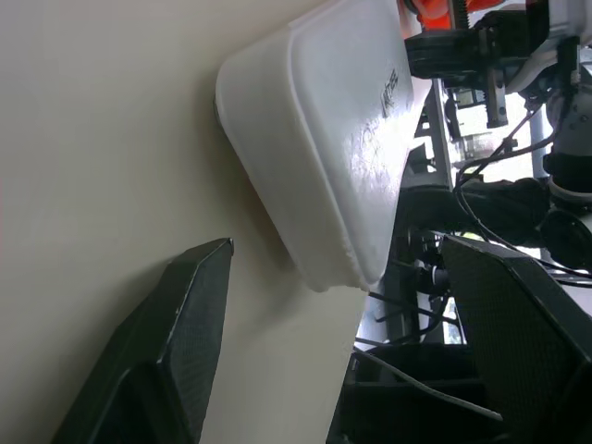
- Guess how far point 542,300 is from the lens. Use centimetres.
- 6.3 centimetres
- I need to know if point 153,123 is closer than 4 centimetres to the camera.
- No
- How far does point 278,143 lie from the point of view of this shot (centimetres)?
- 9.0 centimetres
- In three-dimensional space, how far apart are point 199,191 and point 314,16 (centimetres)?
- 5.7 centimetres
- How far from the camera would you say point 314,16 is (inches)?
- 3.8 inches
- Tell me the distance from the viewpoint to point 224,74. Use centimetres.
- 9.2 centimetres
